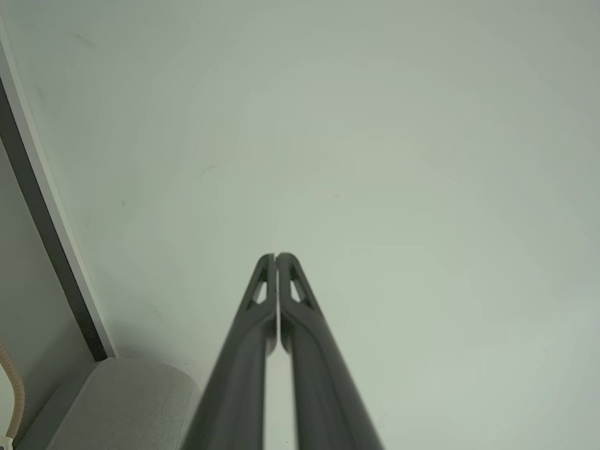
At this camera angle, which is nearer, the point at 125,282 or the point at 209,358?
the point at 125,282

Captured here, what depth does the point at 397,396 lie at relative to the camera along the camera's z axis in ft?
2.95

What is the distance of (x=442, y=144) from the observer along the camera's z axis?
55.7 cm

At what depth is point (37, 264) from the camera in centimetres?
57.5

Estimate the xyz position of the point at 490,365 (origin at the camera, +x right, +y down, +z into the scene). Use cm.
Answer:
(51.3, 38.2, 84.2)

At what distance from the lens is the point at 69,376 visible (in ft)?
1.98

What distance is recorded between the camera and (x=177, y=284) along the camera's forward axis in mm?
671

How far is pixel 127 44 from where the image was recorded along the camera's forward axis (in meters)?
0.45

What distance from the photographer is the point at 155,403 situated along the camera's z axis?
561 millimetres

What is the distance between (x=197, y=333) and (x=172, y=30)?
64.9cm

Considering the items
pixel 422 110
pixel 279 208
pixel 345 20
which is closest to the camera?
pixel 345 20

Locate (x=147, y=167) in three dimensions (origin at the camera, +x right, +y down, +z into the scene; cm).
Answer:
(-28.2, -10.6, 54.3)

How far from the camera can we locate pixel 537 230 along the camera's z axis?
64.4cm

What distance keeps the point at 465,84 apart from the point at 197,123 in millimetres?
439

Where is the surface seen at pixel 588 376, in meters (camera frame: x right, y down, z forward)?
(0.807, 0.424, 0.867)

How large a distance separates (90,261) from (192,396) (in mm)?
374

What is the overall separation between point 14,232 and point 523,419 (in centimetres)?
146.0

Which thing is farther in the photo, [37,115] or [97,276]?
[97,276]

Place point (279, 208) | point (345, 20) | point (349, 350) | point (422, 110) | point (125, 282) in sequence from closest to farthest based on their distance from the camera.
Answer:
1. point (345, 20)
2. point (422, 110)
3. point (279, 208)
4. point (125, 282)
5. point (349, 350)

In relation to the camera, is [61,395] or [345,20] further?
[61,395]

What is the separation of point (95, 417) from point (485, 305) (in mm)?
864

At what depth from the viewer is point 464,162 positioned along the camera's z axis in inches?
22.60

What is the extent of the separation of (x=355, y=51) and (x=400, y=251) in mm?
387
